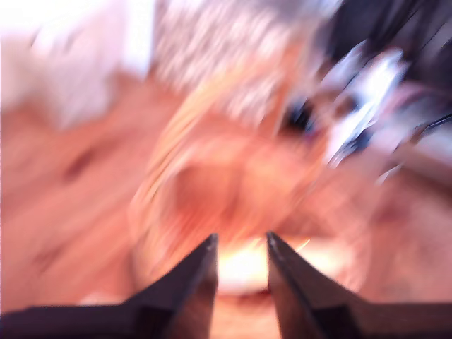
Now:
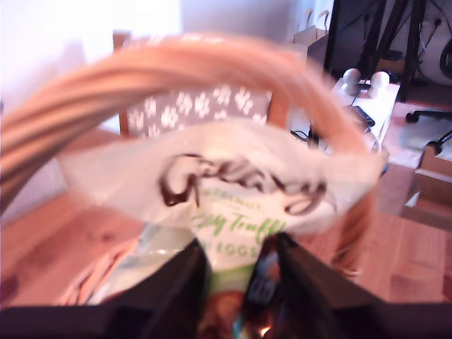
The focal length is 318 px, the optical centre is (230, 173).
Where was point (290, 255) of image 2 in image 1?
on the gripper
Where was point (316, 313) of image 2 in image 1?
on the gripper
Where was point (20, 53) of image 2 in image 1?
out of view
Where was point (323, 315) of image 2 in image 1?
on the gripper
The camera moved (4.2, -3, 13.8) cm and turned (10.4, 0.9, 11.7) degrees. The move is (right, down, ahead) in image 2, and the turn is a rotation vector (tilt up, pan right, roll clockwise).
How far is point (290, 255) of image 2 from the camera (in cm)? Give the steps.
In image 1: it moves with the camera, so can't triangulate
Depth by eye ≈ 10.9 cm
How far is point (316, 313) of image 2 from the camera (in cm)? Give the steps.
In image 1: it moves with the camera, so can't triangulate
Depth by eye ≈ 8.6 cm
